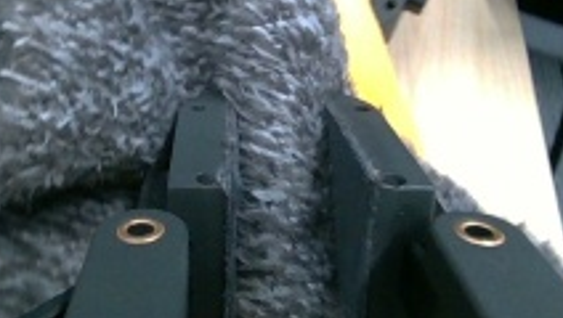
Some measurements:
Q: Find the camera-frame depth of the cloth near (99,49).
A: About 87 millimetres.
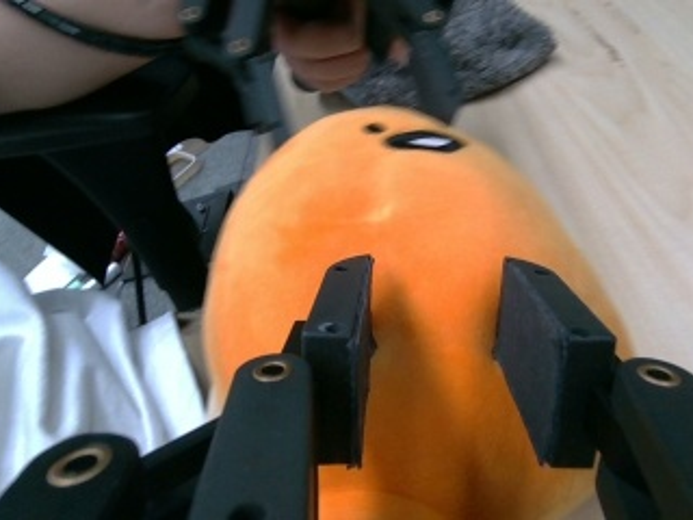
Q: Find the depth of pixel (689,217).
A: About 205 millimetres.
